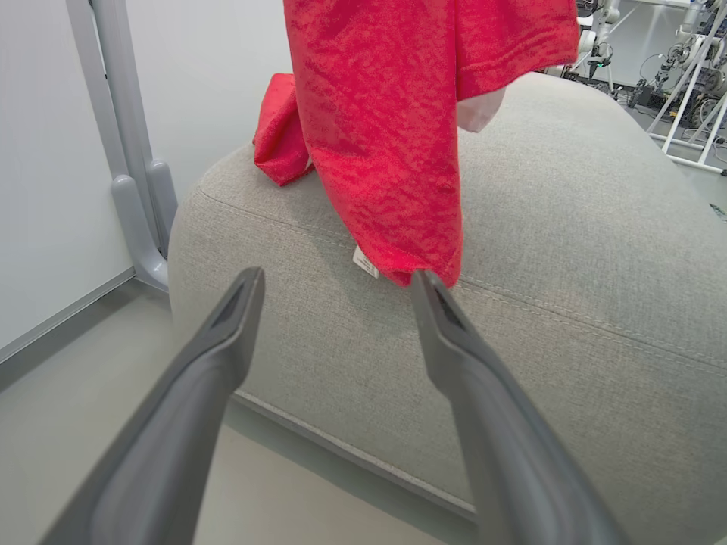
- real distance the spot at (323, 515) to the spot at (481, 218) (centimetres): 37
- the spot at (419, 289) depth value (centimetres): 10
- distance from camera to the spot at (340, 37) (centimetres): 20
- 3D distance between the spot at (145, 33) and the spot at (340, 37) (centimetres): 46
